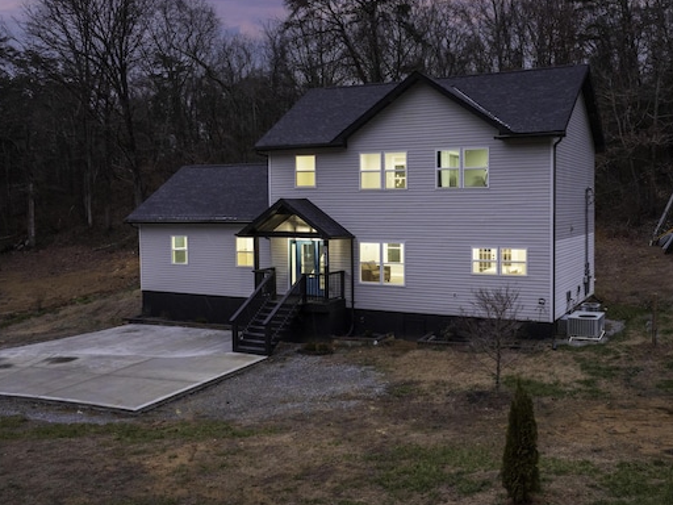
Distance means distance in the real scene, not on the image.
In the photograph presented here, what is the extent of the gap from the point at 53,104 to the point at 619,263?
4115cm

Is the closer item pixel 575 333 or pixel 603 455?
pixel 603 455

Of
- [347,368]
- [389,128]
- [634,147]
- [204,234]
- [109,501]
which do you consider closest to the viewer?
[109,501]

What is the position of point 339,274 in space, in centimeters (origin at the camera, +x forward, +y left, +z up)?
(2158, -11, -71)

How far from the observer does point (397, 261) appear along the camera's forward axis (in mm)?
20845

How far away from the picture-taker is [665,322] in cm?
1925

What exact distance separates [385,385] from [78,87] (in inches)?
1558

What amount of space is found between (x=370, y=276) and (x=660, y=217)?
71.3 feet

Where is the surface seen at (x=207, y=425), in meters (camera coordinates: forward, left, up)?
(12.85, 2.53, -3.38)

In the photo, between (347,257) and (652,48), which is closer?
(347,257)

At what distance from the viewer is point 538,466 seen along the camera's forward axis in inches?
339

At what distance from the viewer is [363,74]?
41990mm

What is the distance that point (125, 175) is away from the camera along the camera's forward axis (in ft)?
172

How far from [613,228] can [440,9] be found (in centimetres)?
2032

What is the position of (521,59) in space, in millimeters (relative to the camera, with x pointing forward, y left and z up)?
(43090, -11931, 12417)

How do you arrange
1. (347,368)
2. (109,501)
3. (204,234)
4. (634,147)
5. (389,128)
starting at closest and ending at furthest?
(109,501)
(347,368)
(389,128)
(204,234)
(634,147)

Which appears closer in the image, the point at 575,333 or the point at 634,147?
the point at 575,333

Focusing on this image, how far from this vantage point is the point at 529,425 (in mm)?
7832

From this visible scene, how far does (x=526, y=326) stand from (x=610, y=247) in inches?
641

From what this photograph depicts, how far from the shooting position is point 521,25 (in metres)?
43.5

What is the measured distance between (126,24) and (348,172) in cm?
2979

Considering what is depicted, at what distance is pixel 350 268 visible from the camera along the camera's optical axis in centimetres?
2165

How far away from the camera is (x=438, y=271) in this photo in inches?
789
